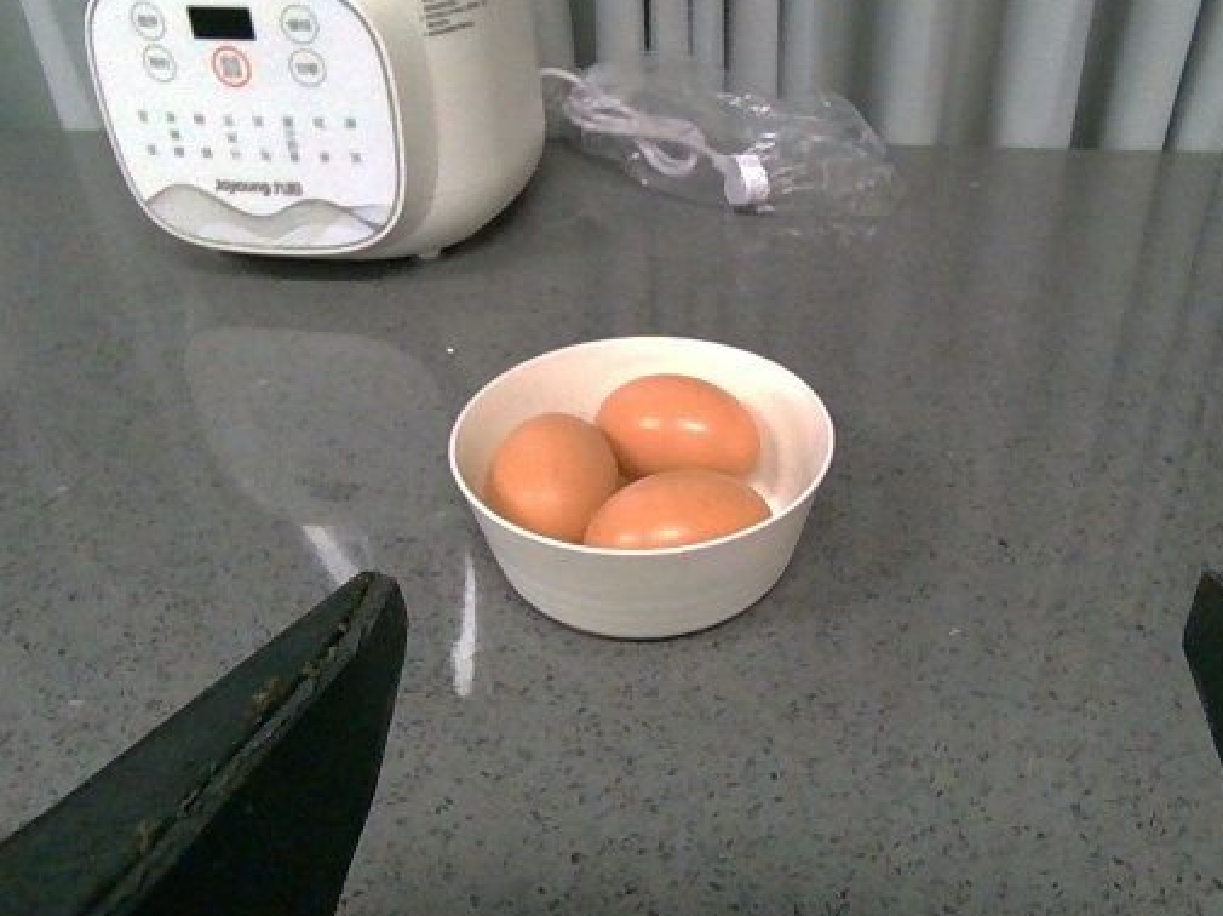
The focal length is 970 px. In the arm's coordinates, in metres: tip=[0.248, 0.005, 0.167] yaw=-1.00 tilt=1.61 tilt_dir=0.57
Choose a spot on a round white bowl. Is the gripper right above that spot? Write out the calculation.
Round white bowl: pixel (652, 582)
Where the gripper would land: below the image
Error right in the image ≈ -0.024 m
Error up in the image ≈ 0.132 m
Image right, in the arm's axes = (cos(yaw), sin(yaw)) = (cos(-1.00), sin(-1.00)) = (0.540, -0.841)
Image up, in the arm's axes = (-sin(yaw), cos(yaw)) = (0.841, 0.540)
Move = error right · image right + error up · image up = -0.024 · (0.540, -0.841) + 0.132 · (0.841, 0.540) = (0.098, 0.091) m
New position = tip + move = (0.248, 0.005) + (0.098, 0.091) = (0.346, 0.096) m
Length of the move = √(0.098² + 0.091²) = 0.134 m
Lined up (within 0.02 m)? 0.134 ≥ 0.02, so no
